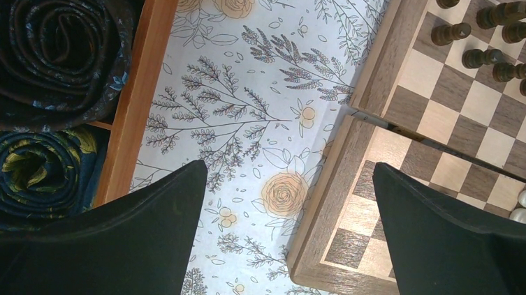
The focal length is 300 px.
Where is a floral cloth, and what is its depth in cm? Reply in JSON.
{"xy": [278, 19], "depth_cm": 23.3}
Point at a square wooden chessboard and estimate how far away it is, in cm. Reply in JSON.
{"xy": [443, 100], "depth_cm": 23.9}
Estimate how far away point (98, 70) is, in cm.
16.6
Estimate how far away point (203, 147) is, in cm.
23.8
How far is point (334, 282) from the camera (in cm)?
24.9
